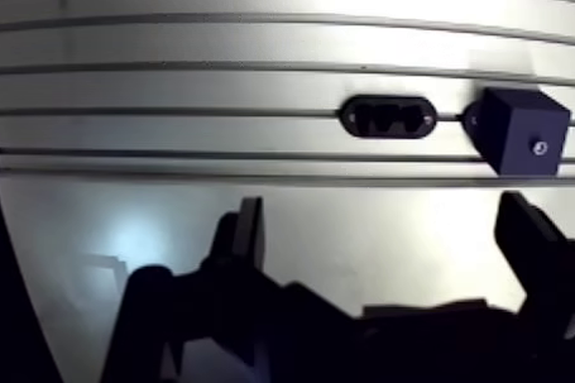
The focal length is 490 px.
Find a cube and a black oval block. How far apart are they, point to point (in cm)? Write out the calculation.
Cube: pixel (526, 133), depth ≈ 44.9 cm
Black oval block: pixel (387, 116), depth ≈ 49.2 cm
Difference in the image plane ≈ 13.9 cm
Depth difference = 49.2 − 44.9 = 4.3 cm
Total distance = √(difference in the image plane² + depth difference²) = √(13.9² + 4.3²) = 14.5 cm
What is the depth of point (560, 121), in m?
0.445
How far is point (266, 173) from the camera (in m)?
0.534
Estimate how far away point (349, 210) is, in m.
0.547
